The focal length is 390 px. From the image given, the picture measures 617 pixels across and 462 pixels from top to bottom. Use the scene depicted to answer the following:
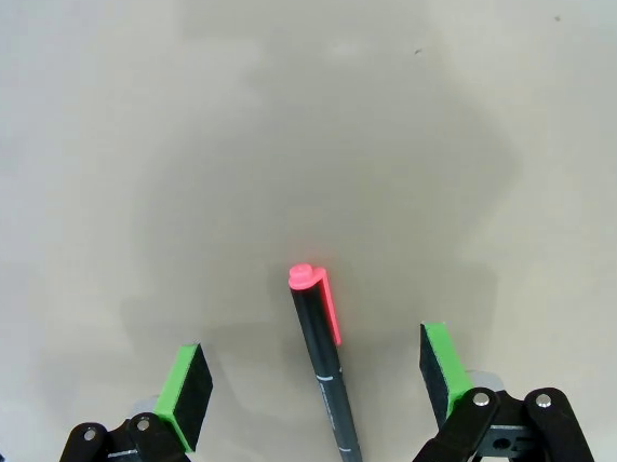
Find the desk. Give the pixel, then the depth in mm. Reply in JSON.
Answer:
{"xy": [121, 128], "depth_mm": 122}

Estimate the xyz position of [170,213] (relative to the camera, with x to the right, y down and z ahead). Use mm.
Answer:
(-49, -6, 133)

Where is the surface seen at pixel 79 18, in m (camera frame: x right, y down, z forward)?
(-0.080, -0.074, 0.106)

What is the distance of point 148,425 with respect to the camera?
93 millimetres

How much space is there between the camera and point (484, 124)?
120 millimetres

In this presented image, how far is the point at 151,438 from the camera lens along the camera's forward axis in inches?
3.44

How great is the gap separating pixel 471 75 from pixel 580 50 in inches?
1.89

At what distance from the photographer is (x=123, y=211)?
13.3cm

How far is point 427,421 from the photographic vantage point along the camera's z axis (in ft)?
0.571

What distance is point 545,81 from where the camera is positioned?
0.369 ft

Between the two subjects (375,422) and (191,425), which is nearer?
(191,425)

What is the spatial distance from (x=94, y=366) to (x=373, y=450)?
149 mm

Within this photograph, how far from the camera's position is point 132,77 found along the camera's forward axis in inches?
4.54

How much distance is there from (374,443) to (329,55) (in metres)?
0.179

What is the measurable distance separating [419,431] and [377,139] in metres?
0.146

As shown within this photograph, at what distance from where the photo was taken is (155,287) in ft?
0.477

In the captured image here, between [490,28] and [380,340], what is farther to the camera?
[380,340]

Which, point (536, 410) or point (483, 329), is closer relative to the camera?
point (536, 410)
